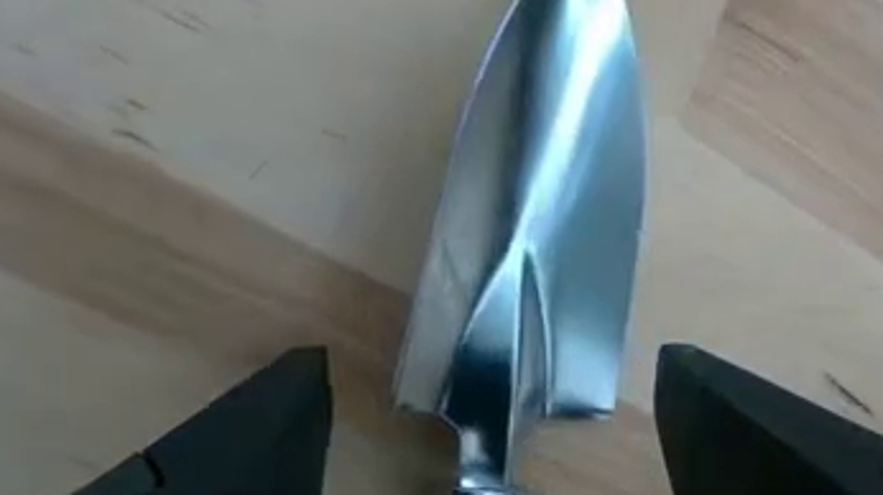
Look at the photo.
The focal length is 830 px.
Q: Tell me how to nudge the arm so it's aiming right at the wood-handled silver trowel at pixel <529, 253>.
A: 0.2 cm right and 1.7 cm up to line up with the wood-handled silver trowel at pixel <529, 253>.
Q: How far ahead of the fingertips, along the gripper's axis, is the wood-handled silver trowel at pixel <529, 253>?
A: Still 0.6 cm.
